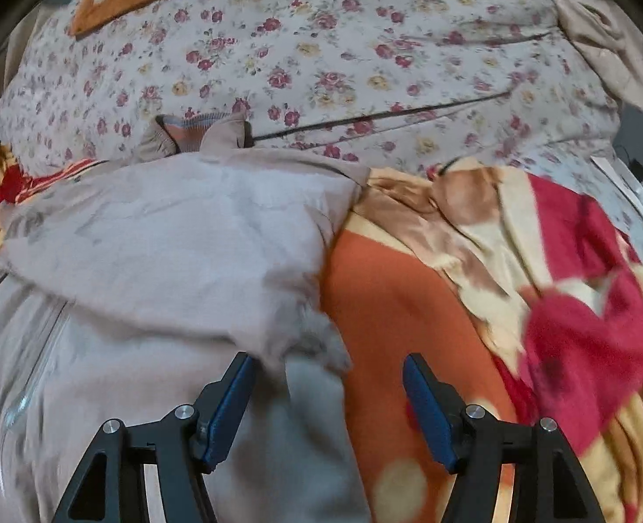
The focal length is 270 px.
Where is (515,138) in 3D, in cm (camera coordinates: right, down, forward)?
(26.5, -17.9, 27.6)

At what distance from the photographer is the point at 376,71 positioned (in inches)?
10.69

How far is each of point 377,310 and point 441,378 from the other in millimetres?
60

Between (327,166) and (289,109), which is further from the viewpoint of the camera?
(289,109)

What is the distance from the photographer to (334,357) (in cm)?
11.6

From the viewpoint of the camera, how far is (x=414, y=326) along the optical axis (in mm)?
164

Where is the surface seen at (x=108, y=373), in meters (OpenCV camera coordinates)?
(-0.113, 0.055, 0.100)

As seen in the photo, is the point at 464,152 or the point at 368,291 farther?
the point at 464,152

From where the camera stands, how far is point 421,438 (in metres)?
0.110

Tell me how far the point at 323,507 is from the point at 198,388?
0.078 m

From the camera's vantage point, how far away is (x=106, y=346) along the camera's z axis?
0.116 m

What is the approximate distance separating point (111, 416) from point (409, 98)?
1.292ft

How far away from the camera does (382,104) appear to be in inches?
11.00

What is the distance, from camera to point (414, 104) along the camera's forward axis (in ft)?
0.897

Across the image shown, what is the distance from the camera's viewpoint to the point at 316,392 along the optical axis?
103mm

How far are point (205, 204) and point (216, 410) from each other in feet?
0.473

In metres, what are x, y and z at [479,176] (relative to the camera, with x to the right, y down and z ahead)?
(0.182, -0.103, 0.266)

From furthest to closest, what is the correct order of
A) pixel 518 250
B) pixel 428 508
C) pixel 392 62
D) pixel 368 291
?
pixel 392 62, pixel 518 250, pixel 368 291, pixel 428 508

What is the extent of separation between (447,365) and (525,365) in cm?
6.5

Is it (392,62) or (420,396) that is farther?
(392,62)

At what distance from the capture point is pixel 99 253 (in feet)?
0.468

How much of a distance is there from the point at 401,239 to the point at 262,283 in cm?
14.0

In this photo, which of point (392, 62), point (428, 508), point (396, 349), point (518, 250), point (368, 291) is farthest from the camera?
point (392, 62)
